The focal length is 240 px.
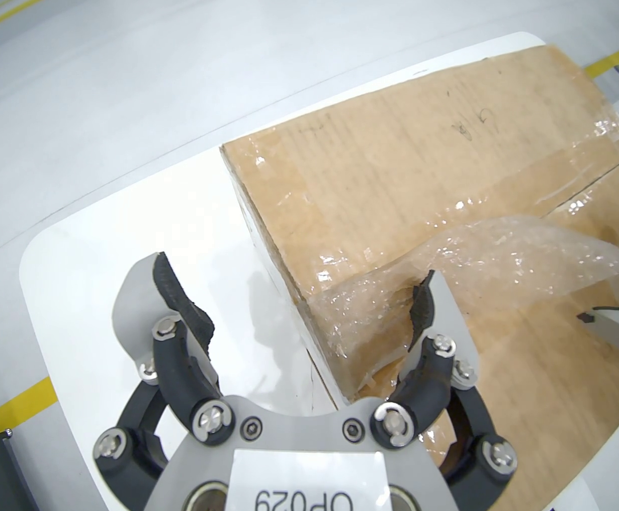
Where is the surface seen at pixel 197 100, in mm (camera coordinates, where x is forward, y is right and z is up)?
(1090, -526, 729)

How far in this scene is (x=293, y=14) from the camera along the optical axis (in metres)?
1.31

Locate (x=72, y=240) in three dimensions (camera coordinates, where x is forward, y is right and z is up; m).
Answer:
(0.256, -0.277, 0.018)

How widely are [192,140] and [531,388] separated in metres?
1.25

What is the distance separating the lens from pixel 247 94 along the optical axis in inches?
44.16

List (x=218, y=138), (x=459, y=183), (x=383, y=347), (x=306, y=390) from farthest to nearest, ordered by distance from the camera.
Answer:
1. (x=218, y=138)
2. (x=306, y=390)
3. (x=459, y=183)
4. (x=383, y=347)

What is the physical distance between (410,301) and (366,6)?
78.58 inches

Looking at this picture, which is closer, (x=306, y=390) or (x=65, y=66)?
(x=306, y=390)

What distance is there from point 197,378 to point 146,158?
1222mm

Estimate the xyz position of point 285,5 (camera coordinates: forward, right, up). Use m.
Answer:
(1.326, -0.137, 1.446)

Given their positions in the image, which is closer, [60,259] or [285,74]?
[60,259]

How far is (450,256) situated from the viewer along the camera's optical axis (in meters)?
0.12

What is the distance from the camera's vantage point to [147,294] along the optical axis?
7.8 centimetres

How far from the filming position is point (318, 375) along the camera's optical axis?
24.8 cm

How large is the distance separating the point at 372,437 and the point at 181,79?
153.4cm

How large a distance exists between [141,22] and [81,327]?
5.989 ft

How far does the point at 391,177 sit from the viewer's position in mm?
136

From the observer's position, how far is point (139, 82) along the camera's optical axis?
1.09 m

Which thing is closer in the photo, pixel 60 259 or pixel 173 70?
pixel 60 259

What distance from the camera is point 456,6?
4.835 ft

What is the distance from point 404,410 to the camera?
60 mm

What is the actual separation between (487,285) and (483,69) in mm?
166

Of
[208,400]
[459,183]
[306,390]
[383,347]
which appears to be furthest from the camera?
[306,390]
